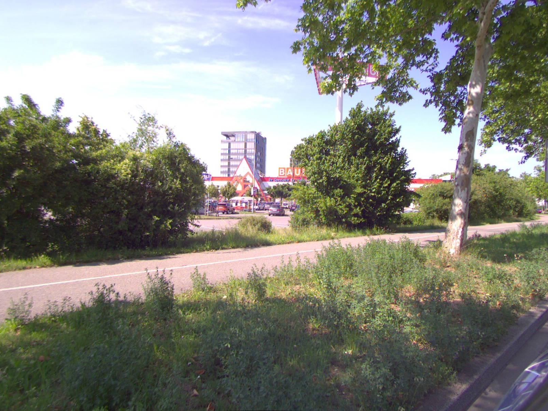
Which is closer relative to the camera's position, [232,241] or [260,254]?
[260,254]

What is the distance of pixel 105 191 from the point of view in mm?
9130

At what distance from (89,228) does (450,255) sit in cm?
906

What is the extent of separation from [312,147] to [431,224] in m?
8.86

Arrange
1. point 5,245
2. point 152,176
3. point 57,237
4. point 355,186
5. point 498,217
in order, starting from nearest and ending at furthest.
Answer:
point 5,245
point 57,237
point 152,176
point 355,186
point 498,217

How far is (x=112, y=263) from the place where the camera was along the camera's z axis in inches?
307

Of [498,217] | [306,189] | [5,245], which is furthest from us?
[498,217]

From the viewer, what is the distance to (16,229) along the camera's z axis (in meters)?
7.79

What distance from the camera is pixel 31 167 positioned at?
26.4 feet

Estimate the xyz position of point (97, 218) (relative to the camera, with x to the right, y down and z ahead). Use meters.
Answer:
(-4.84, 0.35, 9.19)

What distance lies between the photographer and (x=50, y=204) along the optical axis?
8140mm

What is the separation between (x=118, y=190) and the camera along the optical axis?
9.29 metres

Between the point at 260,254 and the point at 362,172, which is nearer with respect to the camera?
the point at 260,254

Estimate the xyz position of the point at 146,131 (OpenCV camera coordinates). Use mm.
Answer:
(-3575, -1998, 9362)

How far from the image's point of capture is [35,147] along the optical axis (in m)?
7.55

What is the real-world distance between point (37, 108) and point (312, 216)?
440 inches

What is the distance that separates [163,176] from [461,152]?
8.15 meters

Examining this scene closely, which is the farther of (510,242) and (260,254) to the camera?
(510,242)

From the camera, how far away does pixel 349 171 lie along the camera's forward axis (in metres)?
18.0

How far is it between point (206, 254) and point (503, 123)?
1821cm

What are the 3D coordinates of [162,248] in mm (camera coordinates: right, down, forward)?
(-3203, 1200, 9685)

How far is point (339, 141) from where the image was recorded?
19.3m

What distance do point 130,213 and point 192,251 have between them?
6.62 feet
